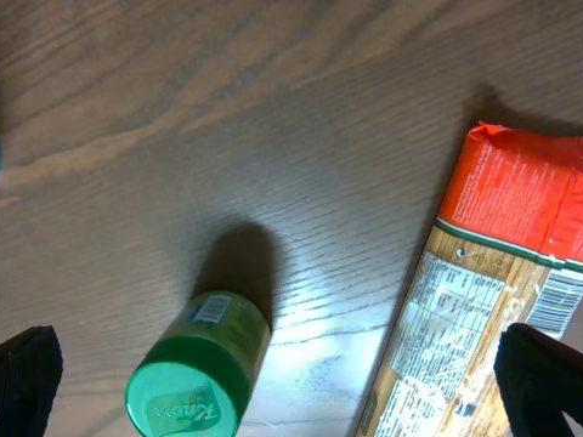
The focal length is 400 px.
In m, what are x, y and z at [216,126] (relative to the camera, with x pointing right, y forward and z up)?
(-0.047, 0.246, 0.058)

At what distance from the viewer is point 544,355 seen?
0.249 feet

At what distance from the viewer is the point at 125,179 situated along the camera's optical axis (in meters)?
0.267

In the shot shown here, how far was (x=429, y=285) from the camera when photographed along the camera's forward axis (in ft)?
0.754

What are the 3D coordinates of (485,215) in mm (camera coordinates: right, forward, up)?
(101, 208, 2)

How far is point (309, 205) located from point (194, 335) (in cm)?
10.4

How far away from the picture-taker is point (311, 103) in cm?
23.2

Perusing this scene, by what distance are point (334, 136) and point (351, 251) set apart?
74mm

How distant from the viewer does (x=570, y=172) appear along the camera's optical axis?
7.56 inches

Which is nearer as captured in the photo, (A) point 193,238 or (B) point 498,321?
(B) point 498,321

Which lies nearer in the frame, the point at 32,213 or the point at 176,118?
the point at 176,118

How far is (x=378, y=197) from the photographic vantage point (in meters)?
0.242

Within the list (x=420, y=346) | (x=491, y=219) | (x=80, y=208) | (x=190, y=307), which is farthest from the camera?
(x=80, y=208)

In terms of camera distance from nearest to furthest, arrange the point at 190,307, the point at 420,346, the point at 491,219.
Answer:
the point at 491,219
the point at 420,346
the point at 190,307

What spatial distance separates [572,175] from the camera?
19.2 centimetres

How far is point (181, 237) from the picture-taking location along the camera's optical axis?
0.274 metres

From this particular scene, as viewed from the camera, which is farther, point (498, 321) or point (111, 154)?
point (111, 154)

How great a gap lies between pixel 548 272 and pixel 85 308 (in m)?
0.316

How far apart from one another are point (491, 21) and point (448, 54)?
0.98 inches

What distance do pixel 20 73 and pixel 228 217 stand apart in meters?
0.171

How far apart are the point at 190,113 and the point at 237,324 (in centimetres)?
13.6

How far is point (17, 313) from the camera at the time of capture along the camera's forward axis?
0.321 metres

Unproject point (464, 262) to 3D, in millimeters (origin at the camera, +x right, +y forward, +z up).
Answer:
(94, 216, -24)
